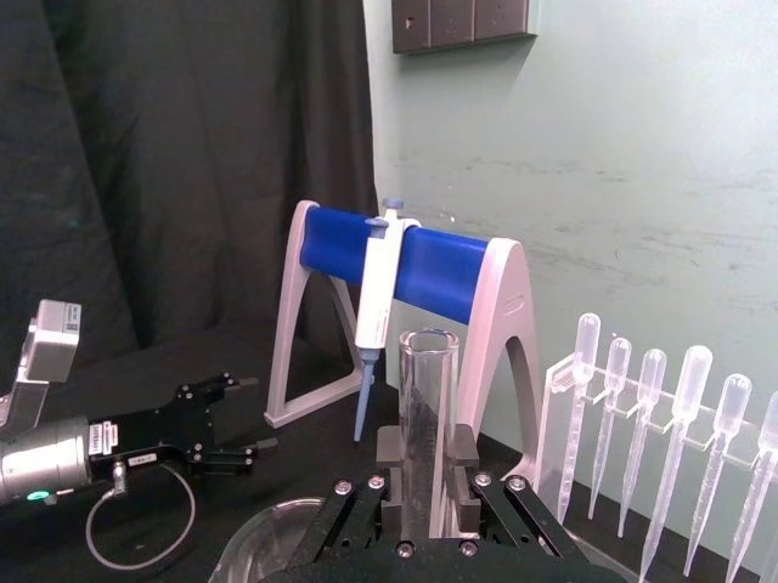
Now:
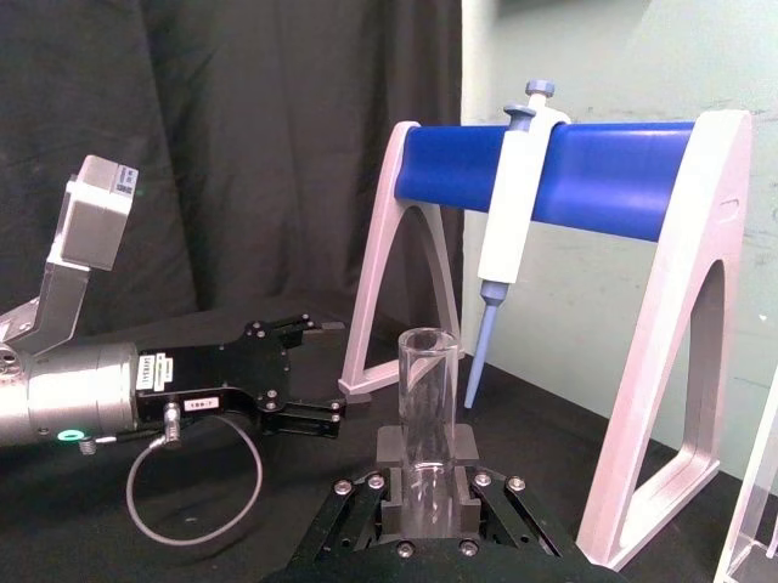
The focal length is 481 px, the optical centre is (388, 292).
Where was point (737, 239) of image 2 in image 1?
[527, 320]
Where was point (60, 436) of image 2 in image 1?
[29, 497]
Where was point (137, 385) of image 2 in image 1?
[90, 451]
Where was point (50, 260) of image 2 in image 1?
[18, 380]
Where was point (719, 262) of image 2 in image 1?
[514, 337]
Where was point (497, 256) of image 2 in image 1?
[368, 330]
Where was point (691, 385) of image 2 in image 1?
[520, 413]
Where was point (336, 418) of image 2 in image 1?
[249, 461]
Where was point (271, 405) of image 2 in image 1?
[198, 456]
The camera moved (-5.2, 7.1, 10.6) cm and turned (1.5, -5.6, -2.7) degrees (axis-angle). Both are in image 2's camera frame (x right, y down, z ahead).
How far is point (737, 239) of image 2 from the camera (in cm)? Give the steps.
Match in image 1: (527, 320)
Lens distortion: small
Corrected for the turn = (527, 320) rotated by (-1.5, 5.6, 2.7) degrees = (578, 342)
Parallax in x = 578 - 737 = -159 px
Pixels from centre = 578 - 388 = 190 px
Depth = (focal length * move right - pixels from centre * move ahead) / parallax = (481 * (-5.2) - 190 * 10.6) / (-159) = (-2501.2 - 2014) / (-159) = -4515.2 / (-159) = 28.4 cm
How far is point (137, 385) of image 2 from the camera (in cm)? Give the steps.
Match in image 1: (90, 451)
Lens distortion: small
Corrected for the turn = (90, 451) rotated by (-1.5, 5.6, 2.7) degrees = (142, 444)
Parallax in y = 444 - 385 = 59 px
Pixels from centre = 444 - 292 = 152 px
Depth = (focal length * move down - pixels from centre * move ahead) / parallax = (481 * 7.1 - 152 * 10.6) / 59 = (3415.1 - 1611.2) / 59 = 1803.9 / 59 = 30.6 cm
